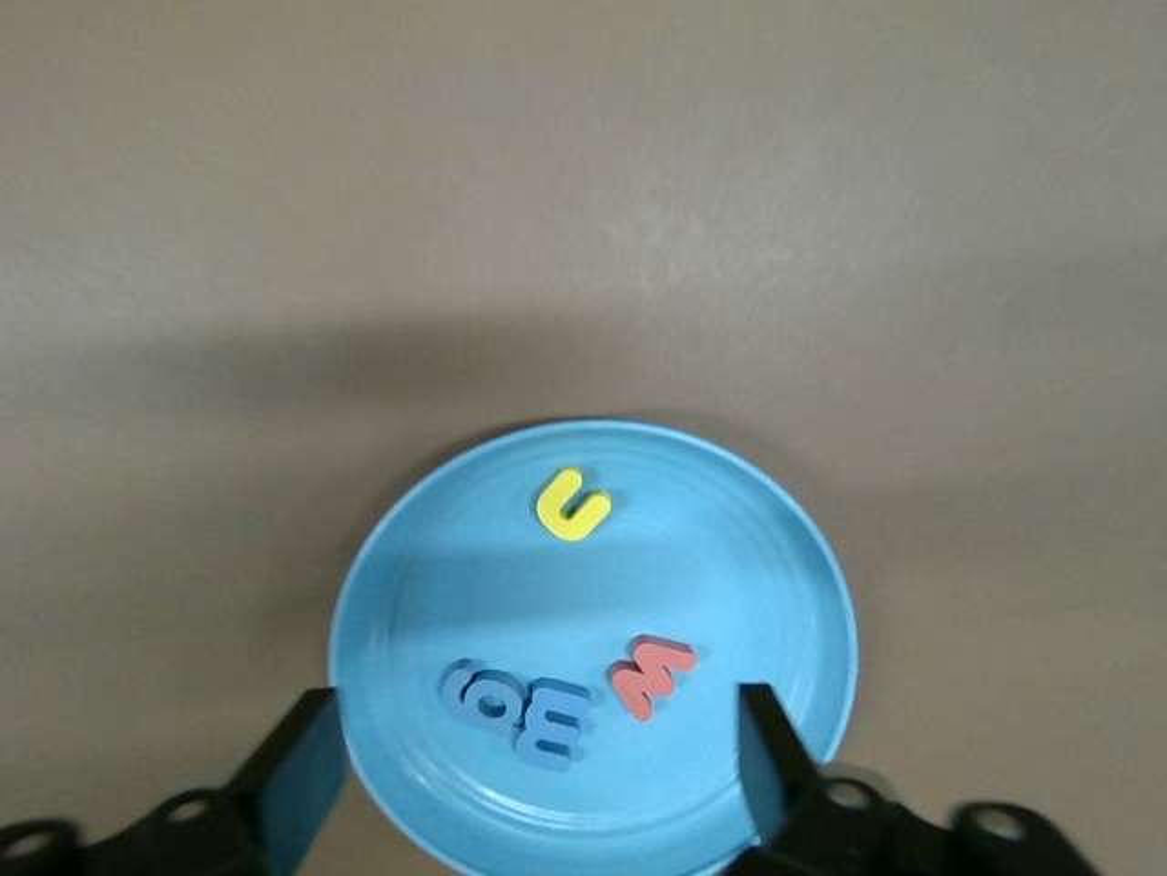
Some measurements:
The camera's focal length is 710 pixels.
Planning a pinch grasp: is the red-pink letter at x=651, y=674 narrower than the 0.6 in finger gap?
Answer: No.
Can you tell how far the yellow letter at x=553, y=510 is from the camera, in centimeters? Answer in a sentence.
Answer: The yellow letter at x=553, y=510 lies at roughly 26.0 cm from the camera.
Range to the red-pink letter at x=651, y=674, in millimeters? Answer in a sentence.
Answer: In camera coordinates, the red-pink letter at x=651, y=674 has a depth of 276 mm.
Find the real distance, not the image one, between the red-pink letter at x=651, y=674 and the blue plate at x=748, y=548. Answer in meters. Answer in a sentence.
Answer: distance from the red-pink letter at x=651, y=674 to the blue plate at x=748, y=548 is roughly 0.063 m
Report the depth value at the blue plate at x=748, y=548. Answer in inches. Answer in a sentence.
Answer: Looking through the camera, the blue plate at x=748, y=548 is about 10.5 in away.
